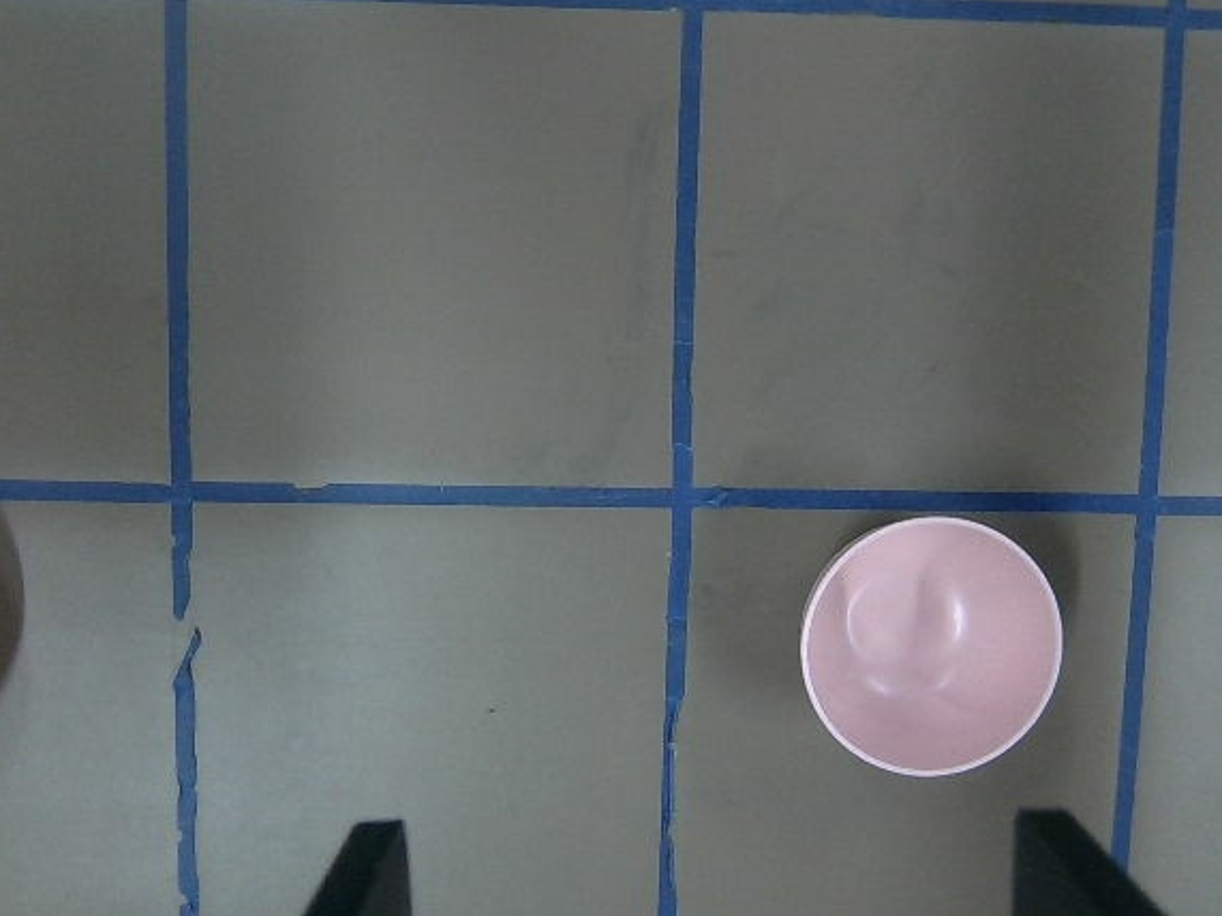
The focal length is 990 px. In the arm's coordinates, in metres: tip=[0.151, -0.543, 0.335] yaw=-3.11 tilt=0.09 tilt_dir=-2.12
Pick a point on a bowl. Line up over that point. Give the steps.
Bowl: at (934, 636)
Going straight down, the gripper lands at: (631, 576)
Offset right in the picture: about 0.151 m
Offset up in the picture: about -0.035 m
Picture right, in the arm's axes = (cos(yaw), sin(yaw)) = (cos(-3.11), sin(-3.11)) = (-1.000, -0.032)
Picture up, in the arm's axes = (-sin(yaw), cos(yaw)) = (0.032, -1.000)
Move = offset right * picture right + offset up * picture up = 0.151 * (-1.000, -0.032) + (-0.035) * (0.032, -1.000) = (-0.152, 0.030) m
Goal = tip + move = (0.151, -0.543) + (-0.152, 0.030) = (-0.001, -0.513) m
Length of the move = sqrt((-0.152)^2 + 0.030^2) = 0.155 m
Lined up to begin with (within 0.02 m)? 0.155 >= 0.02, so no
